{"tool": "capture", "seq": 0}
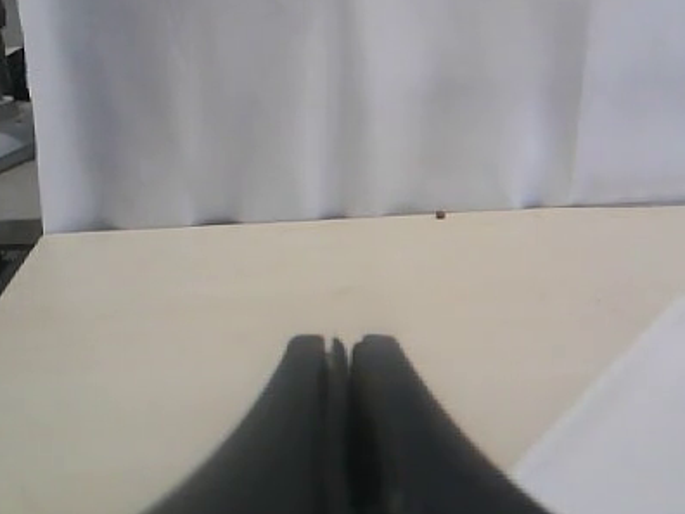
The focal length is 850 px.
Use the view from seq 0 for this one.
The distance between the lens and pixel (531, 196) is 69.3 centimetres.
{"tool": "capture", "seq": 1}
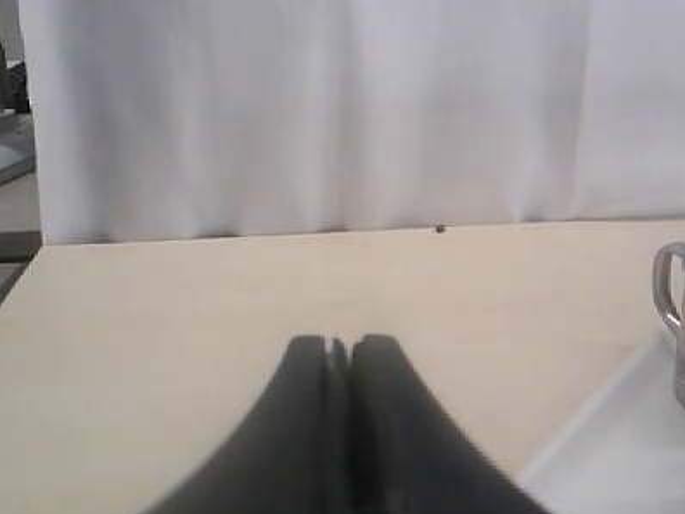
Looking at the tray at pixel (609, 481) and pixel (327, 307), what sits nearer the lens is the tray at pixel (609, 481).
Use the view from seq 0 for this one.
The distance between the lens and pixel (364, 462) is 9.5 centimetres.
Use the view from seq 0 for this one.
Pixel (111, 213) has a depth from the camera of 70.0 centimetres.
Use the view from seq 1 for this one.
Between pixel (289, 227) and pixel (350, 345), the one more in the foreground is pixel (350, 345).
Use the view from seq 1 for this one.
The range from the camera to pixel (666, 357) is 51.5 centimetres.
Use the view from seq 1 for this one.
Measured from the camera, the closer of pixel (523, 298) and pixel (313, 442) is pixel (313, 442).
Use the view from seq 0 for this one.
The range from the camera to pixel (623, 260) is 60.1 centimetres.
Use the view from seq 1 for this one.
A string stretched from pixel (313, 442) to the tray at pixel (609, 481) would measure 37.2 centimetres.
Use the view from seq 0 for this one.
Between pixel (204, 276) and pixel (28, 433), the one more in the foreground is pixel (28, 433).
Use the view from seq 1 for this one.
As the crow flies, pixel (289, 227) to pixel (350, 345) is 58.6 centimetres.
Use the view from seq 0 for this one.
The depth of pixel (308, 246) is 65.6 centimetres.
